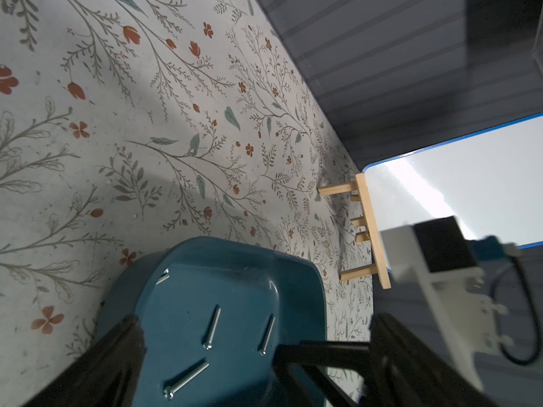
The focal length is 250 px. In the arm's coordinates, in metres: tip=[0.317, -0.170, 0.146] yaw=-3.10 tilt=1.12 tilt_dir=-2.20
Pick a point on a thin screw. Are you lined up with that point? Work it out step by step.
Thin screw: at (216, 315)
Going straight down, the gripper lands at: (111, 303)
Gap right in the image ≈ 0.100 m
Gap up in the image ≈ -0.019 m
Image right, in the arm's axes = (cos(yaw), sin(yaw)) = (cos(-3.10), sin(-3.10)) = (-0.999, -0.042)
Image up, in the arm's axes = (-sin(yaw), cos(yaw)) = (0.042, -0.999)
Move = gap right × image right + gap up × image up = 0.100 × (-0.999, -0.042) + (-0.019) × (0.042, -0.999) = (-0.101, 0.015) m
Target = tip + move = (0.317, -0.170) + (-0.101, 0.015) = (0.216, -0.155) m
Length of the move = √((-0.101)² + 0.015²) = 0.102 m
Lined up (within 0.02 m)? 0.102 ≥ 0.02, so no
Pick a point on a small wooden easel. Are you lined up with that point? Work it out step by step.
Small wooden easel: at (366, 221)
Going straight down, the gripper lands at: (111, 303)
Gap right in the image ≈ 0.391 m
Gap up in the image ≈ 0.098 m
Image right, in the arm's axes = (cos(yaw), sin(yaw)) = (cos(-3.10), sin(-3.10)) = (-0.999, -0.042)
Image up, in the arm's axes = (-sin(yaw), cos(yaw)) = (0.042, -0.999)
Move = gap right × image right + gap up × image up = 0.391 × (-0.999, -0.042) + 0.098 × (0.042, -0.999) = (-0.386, -0.114) m
Target = tip + move = (0.317, -0.170) + (-0.386, -0.114) = (-0.069, -0.284) m
Length of the move = √((-0.386)² + (-0.114)²) = 0.402 m
Lined up (within 0.02 m)? 0.402 ≥ 0.02, so no
